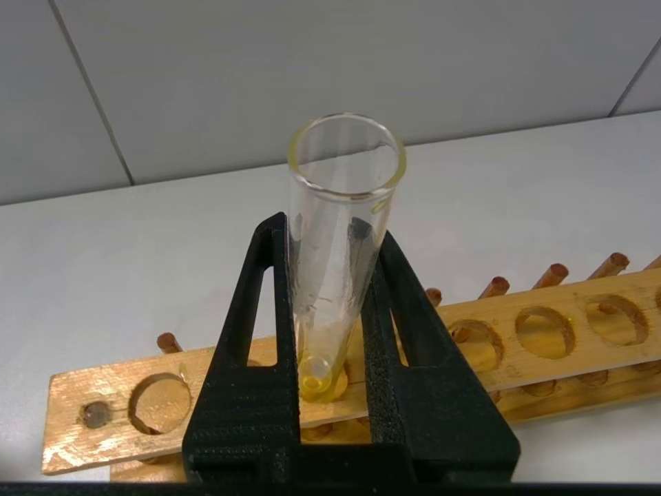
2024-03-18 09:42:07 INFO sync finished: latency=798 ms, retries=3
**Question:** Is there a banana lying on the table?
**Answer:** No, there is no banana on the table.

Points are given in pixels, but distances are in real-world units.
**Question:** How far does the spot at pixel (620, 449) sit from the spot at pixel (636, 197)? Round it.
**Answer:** Approx. 19 centimetres.

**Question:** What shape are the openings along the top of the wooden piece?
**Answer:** Round

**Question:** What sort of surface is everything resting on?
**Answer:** A plain white tabletop

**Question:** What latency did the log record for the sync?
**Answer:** The log recorded a latency of 798 ms.

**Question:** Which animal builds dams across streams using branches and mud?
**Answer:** The beaver

